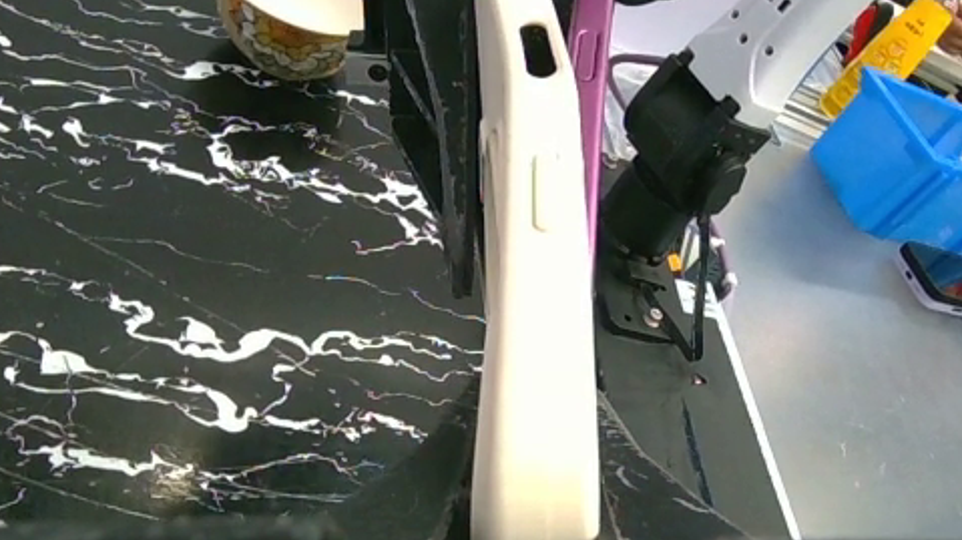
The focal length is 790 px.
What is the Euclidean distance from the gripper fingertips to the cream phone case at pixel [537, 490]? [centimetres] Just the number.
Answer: 6.9
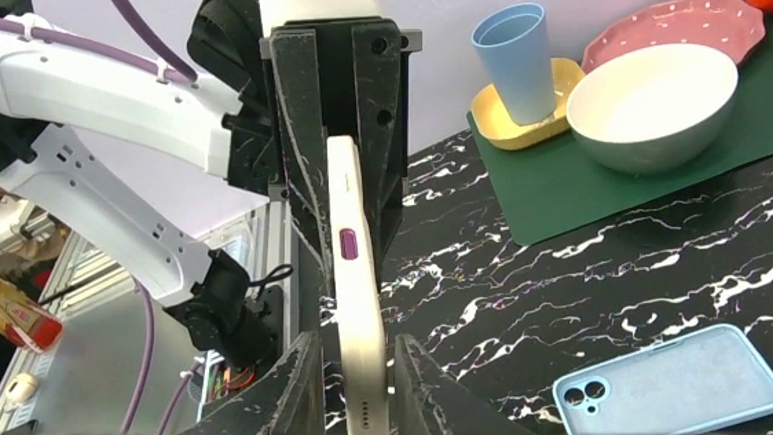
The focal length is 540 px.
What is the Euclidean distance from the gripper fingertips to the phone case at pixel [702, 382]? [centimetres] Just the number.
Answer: 37.6
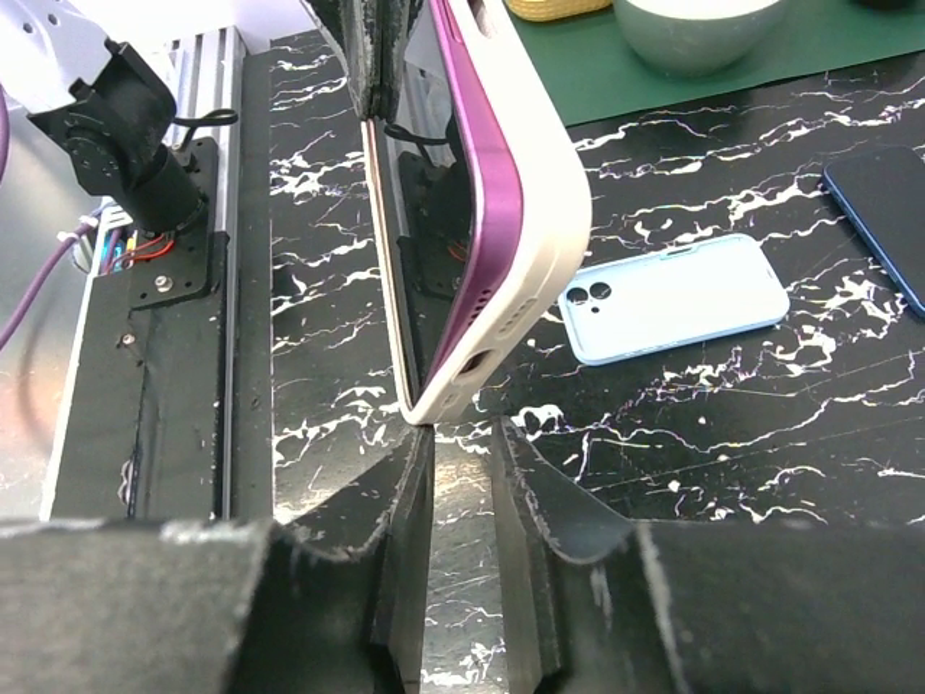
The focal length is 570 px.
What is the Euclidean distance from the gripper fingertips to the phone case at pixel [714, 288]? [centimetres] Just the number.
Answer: 32.0
